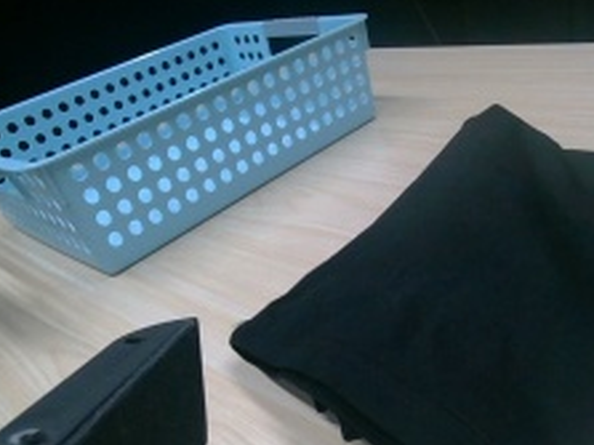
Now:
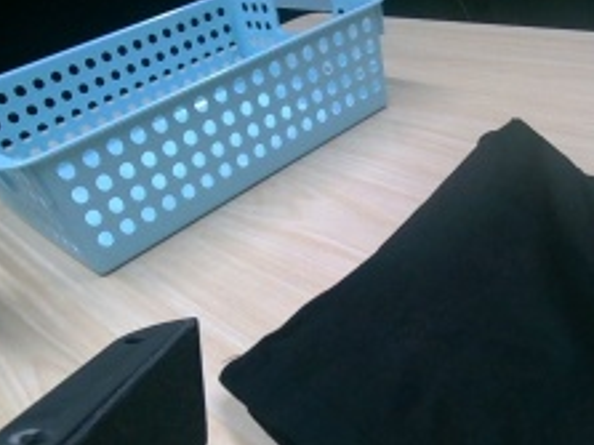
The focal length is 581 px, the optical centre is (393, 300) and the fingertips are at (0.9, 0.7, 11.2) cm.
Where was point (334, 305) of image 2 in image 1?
[335, 269]
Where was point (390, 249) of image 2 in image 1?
[386, 219]
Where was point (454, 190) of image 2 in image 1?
[442, 166]
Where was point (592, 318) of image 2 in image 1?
[578, 257]
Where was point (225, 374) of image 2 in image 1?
[234, 336]
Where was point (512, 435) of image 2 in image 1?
[509, 350]
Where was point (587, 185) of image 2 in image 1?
[565, 155]
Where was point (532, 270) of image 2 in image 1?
[520, 224]
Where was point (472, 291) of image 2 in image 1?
[465, 244]
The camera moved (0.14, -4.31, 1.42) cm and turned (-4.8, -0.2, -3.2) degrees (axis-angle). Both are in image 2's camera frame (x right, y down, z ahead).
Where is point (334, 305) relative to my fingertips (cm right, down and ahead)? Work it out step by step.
In image 1: (335, 269)
Lens distortion: small
Corrected for the turn = (335, 269) rotated by (4.8, 0.2, 3.2) degrees = (340, 217)
Disparity in y = 217 - 305 = -88 px
Pixels from centre = 217 - 300 = -83 px
Depth = (focal length × move down - pixels from centre × move ahead) / disparity = (581 × (-4.31) - (-83) × 1.42) / (-88) = (-2504.11 - (-117.86)) / (-88) = -2386.25 / (-88) = 27.1 cm
Right of the camera = (x - centre x) × depth / focal length = (334 - 393) × 27.1 / 581 = -2.8 cm
Down from the camera = (y - centre y) × depth / focal length = (305 - 300) × 27.1 / 581 = 0.2 cm
From the fingertips = (right, down, depth) - fingertips = (-2.8, 0.2, 27.1) - (0.9, 0.7, 11.2) = (-3.7, -0.5, 15.9) cm
Between the fingers? no
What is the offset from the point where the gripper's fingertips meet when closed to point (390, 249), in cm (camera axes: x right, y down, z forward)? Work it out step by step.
In image 1: (386, 219)
Lens distortion: small
Corrected for the turn = (386, 219) rotated by (4.8, 0.2, 3.2) degrees = (394, 168)
Disparity in y = 168 - 249 = -81 px
Pixels from centre = 168 - 300 = -132 px
Depth = (focal length × move down - pixels from centre × move ahead) / disparity = (581 × (-4.31) - (-132) × 1.42) / (-81) = (-2504.11 - (-187.44)) / (-81) = -2316.67 / (-81) = 28.6 cm
Right of the camera = (x - centre x) × depth / focal length = (390 - 393) × 28.6 / 581 = -0.1 cm
Down from the camera = (y - centre y) × depth / focal length = (249 - 300) × 28.6 / 581 = -2.5 cm
From the fingertips = (right, down, depth) - fingertips = (-0.1, -2.5, 28.6) - (0.9, 0.7, 11.2) = (-1.0, -3.2, 17.4) cm
Between the fingers? no
